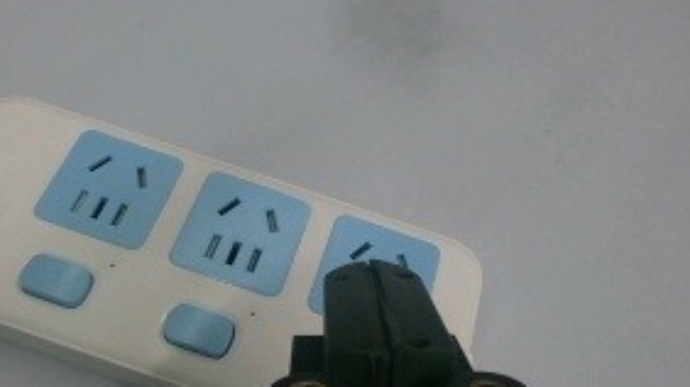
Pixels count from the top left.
Trimming the image from the bottom edge upward, which of the blue switch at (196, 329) or the power strip stays visible longer? the power strip
If I push the blue switch from its left side, will it move away from the centre or toward the centre of the photo? toward the centre
When the blue switch is dragged toward the photo's centre, which side of it leads, right or left? right
If the photo were flipped upside down, which of the blue switch or the power strip would end up nearer the bottom edge? the power strip
